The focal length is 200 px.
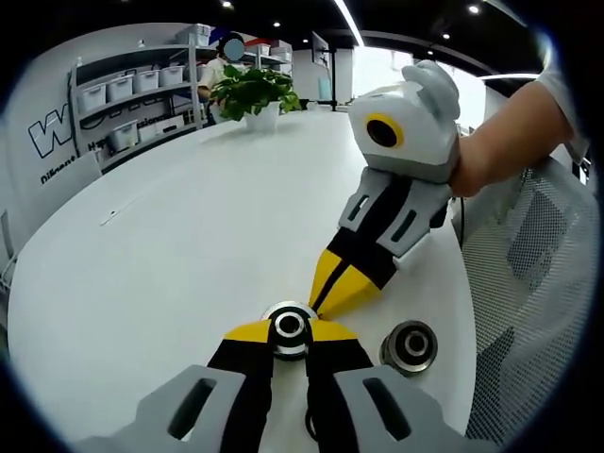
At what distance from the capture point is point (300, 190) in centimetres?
31.0

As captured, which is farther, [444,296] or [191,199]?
[191,199]

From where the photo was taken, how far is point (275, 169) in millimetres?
383

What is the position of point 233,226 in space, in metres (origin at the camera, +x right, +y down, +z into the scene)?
(-0.081, -0.005, 0.239)

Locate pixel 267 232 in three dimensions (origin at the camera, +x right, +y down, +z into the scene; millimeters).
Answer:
(-36, 3, 228)

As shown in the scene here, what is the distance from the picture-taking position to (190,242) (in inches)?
8.54

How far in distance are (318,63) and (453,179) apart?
204.6cm

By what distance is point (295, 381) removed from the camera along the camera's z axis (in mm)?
106

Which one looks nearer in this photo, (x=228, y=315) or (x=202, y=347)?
(x=202, y=347)

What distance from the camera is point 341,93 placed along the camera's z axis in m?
4.089

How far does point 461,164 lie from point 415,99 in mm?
74

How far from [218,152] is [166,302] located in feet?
1.607

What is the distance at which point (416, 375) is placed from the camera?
0.324ft

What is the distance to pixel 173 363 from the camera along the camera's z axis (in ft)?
0.346

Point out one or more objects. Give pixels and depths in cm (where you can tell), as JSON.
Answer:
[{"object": "small metal wheel", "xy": [290, 324], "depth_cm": 12.5}, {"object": "mesh chair", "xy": [538, 284]}]

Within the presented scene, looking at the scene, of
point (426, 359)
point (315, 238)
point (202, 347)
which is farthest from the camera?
point (315, 238)

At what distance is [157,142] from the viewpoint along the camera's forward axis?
6.018 ft

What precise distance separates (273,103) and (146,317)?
31.11 inches
